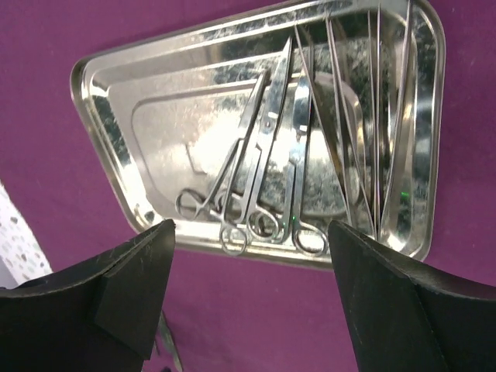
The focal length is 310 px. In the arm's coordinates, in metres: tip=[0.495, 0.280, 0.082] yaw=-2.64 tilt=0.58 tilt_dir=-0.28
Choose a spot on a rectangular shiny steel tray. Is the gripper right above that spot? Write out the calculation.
Rectangular shiny steel tray: at (160, 101)
Spot straight below the gripper: (292, 178)
Gap right in the image: about -0.098 m
Gap up in the image: about 0.042 m
Image right, in the arm's axes = (cos(yaw), sin(yaw)) = (cos(-2.64), sin(-2.64)) = (-0.877, -0.481)
Image up, in the arm's axes = (-sin(yaw), cos(yaw)) = (0.481, -0.877)
Move = gap right * image right + gap up * image up = -0.098 * (-0.877, -0.481) + 0.042 * (0.481, -0.877) = (0.106, 0.010) m
New position = tip + move = (0.495, 0.280) + (0.106, 0.010) = (0.601, 0.290) m
Length of the move = sqrt(0.106^2 + 0.010^2) = 0.106 m
Lined up (within 0.02 m)? 0.106 >= 0.02, so no
